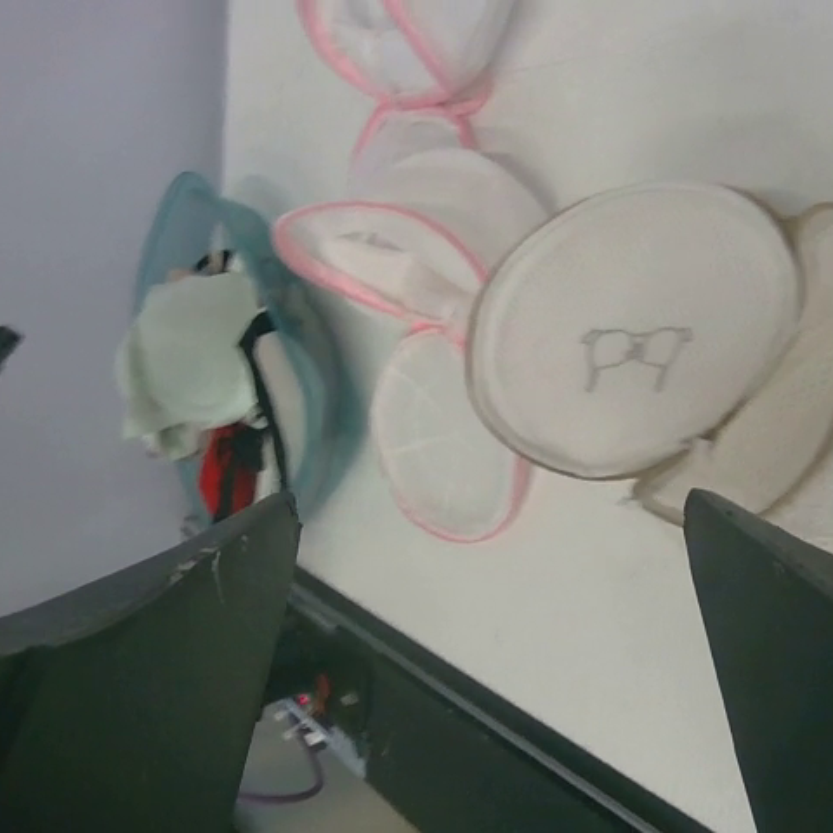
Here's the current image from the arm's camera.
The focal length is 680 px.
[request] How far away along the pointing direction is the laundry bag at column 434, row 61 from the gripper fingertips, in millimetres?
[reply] 349 mm
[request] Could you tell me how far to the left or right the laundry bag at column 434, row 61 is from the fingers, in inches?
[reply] 1.4 in to the left
